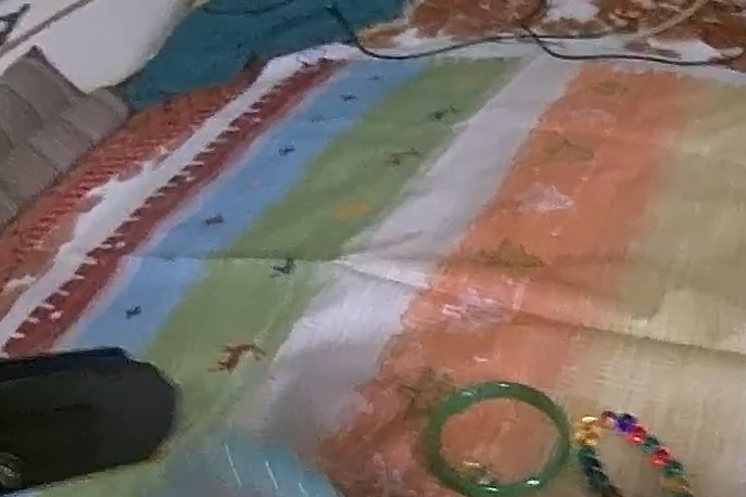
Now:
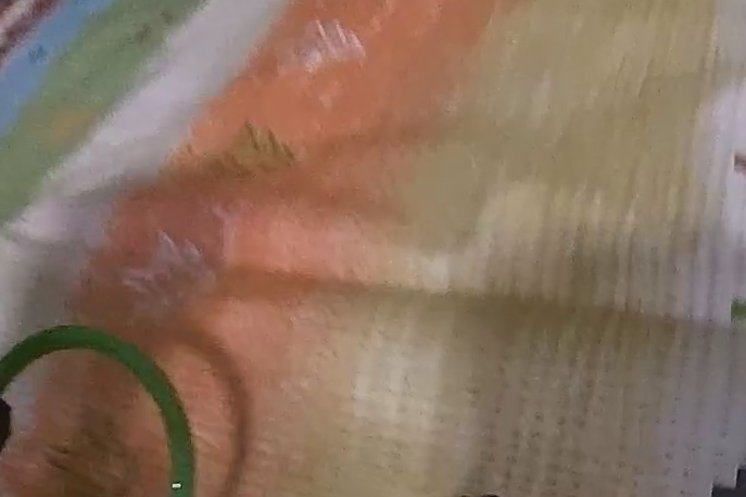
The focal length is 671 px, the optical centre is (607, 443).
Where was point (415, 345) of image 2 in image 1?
[635, 357]
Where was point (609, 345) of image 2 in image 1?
[728, 364]
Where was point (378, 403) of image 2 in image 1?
[618, 379]
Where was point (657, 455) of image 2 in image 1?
out of view
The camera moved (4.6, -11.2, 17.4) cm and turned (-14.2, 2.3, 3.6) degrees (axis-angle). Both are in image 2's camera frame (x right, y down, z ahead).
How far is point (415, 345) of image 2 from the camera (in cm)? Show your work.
In image 1: (635, 357)
Lens distortion: too large to triangulate
Estimated depth ~ 17.4 cm
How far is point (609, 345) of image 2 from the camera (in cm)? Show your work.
In image 1: (728, 364)
Lens distortion: small
Without the rotation = (728, 364) rotated by (14.2, -2.3, -3.6) degrees = (696, 181)
Parallax in y = 181 - 345 = -164 px
Pixels from centre = 181 - 443 = -262 px
Depth = (focal length * move down - pixels from centre * move ahead) / parallax = (671 * (-11.2) - (-262) * 17.4) / (-164) = (-7515.2 - (-4558.8)) / (-164) = -2956.4 / (-164) = 18.0 cm
